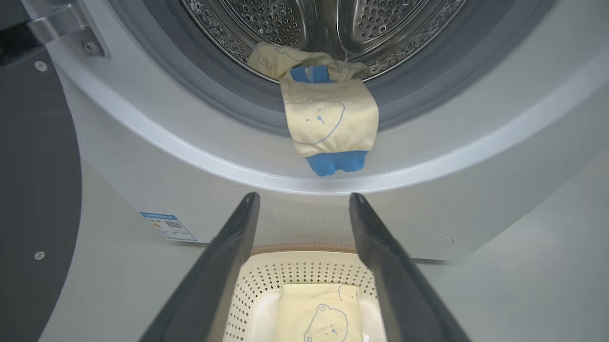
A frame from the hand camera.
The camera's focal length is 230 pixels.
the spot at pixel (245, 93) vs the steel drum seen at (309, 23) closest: spot at pixel (245, 93)
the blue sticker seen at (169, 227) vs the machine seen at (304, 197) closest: machine
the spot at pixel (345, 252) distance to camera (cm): 33.7
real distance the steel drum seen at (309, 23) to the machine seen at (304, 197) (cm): 37.0
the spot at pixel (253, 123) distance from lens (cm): 24.3
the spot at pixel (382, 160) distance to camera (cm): 26.7
